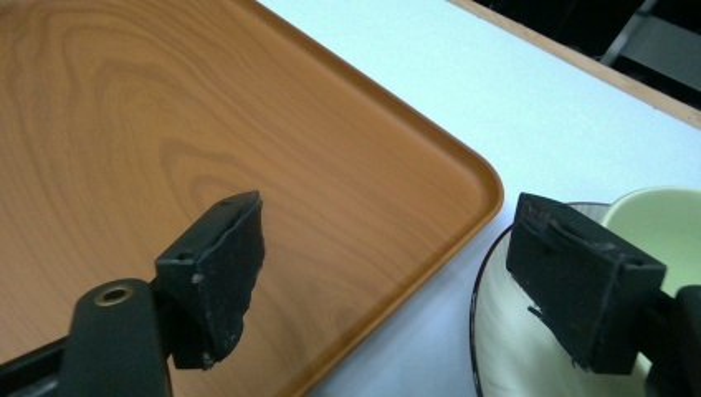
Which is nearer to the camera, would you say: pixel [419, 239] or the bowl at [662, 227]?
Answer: The bowl at [662, 227] is nearer the lens.
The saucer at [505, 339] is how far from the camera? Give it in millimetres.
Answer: The camera is 149 mm from the saucer at [505, 339].
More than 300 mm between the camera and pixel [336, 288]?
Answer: no
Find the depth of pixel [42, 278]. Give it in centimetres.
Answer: About 14.7 cm from the camera.
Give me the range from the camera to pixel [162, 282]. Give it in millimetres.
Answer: I'd say 67 mm.
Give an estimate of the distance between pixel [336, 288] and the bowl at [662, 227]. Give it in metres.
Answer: approx 0.136 m
